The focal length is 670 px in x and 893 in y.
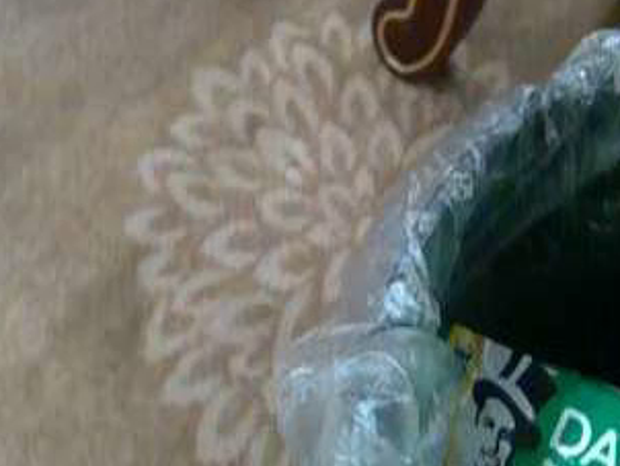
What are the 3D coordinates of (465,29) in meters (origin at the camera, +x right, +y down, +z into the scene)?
(0.154, -0.152, 0.680)

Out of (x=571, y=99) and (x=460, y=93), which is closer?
(x=571, y=99)

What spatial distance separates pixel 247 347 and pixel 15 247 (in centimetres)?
23.3

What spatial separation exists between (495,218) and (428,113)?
1.697 feet

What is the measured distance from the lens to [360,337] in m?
0.17

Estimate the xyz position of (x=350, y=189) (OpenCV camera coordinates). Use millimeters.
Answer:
(39, -32, 674)

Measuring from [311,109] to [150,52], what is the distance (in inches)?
7.25

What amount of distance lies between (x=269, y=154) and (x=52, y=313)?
241 millimetres

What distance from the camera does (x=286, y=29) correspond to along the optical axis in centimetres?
76.3

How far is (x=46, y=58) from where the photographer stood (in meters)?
0.72

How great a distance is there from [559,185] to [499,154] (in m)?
0.03

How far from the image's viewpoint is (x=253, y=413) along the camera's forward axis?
0.57 metres

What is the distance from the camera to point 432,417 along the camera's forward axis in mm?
163

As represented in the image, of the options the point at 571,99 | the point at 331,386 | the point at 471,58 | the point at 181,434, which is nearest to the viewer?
the point at 331,386

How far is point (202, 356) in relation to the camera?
0.59 m

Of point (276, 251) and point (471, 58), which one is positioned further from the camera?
point (471, 58)

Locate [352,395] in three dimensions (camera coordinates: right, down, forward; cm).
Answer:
(1.0, 2.9, 15.8)

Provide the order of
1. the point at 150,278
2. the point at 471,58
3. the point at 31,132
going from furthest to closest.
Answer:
the point at 471,58 > the point at 31,132 > the point at 150,278

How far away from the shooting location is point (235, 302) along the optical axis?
0.61 m

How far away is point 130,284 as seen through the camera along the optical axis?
612 millimetres

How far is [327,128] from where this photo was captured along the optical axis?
2.312 feet

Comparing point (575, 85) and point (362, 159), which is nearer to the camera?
point (575, 85)

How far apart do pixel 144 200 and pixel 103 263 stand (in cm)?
6.4
